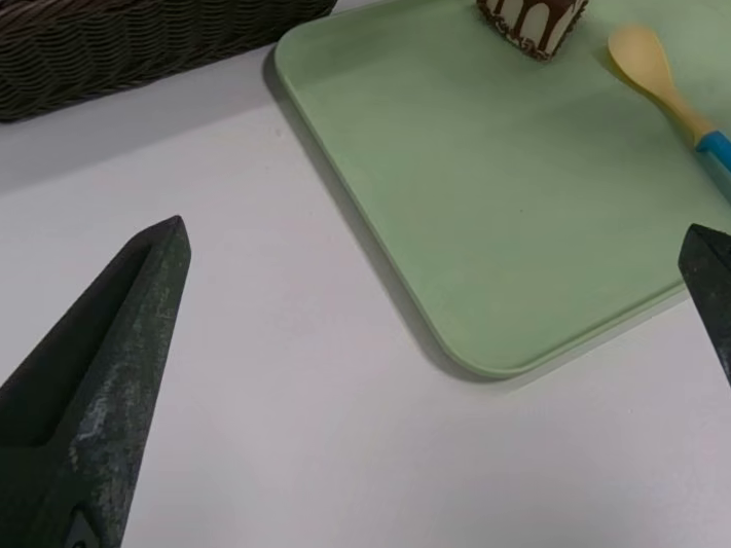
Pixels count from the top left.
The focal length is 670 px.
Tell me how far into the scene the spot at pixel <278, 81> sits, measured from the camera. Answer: ~42.6 cm
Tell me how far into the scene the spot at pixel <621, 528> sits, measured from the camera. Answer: ~30.2 cm
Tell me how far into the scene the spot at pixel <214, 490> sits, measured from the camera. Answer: ~30.1 cm
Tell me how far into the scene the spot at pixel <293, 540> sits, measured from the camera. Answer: ~29.3 cm
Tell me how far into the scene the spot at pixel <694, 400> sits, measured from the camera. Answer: ~33.5 cm
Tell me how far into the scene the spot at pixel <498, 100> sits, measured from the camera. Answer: ~42.6 cm
